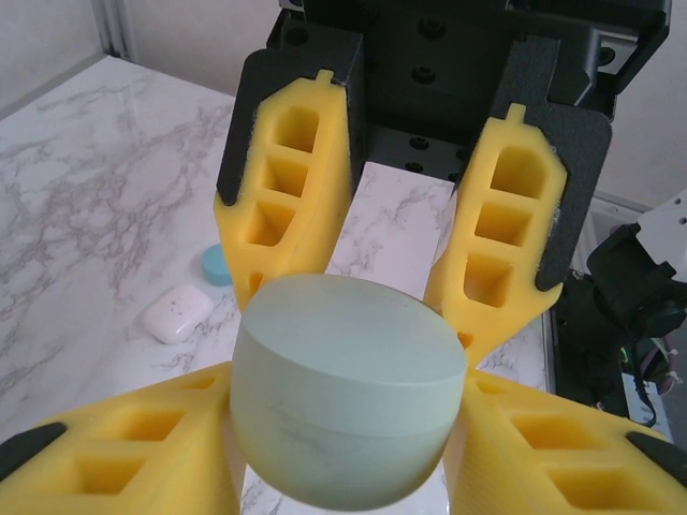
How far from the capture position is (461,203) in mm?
94

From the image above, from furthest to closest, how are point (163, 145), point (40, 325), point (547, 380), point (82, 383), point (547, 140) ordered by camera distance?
point (163, 145) → point (547, 380) → point (40, 325) → point (82, 383) → point (547, 140)

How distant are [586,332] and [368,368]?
45.7 cm

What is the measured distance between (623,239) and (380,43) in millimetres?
362

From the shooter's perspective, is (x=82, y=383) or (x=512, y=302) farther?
(x=82, y=383)

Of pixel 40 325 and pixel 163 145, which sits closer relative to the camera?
pixel 40 325

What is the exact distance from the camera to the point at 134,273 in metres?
0.421

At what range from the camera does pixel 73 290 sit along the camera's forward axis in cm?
39.5

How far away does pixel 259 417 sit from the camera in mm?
66

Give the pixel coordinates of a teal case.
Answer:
(218, 265)

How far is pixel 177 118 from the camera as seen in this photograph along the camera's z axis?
1.965 ft

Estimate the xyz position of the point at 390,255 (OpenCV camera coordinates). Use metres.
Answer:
(0.060, -0.002, 0.505)

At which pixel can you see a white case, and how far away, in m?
(178, 313), 0.378 m

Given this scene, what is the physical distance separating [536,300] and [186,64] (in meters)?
0.783

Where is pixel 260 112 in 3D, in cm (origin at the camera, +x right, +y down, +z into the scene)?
(-1.9, -3.4, 9.9)

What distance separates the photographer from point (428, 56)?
11.0 cm

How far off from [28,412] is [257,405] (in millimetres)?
355

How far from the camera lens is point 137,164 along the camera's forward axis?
52.2cm

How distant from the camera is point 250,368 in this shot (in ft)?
0.221
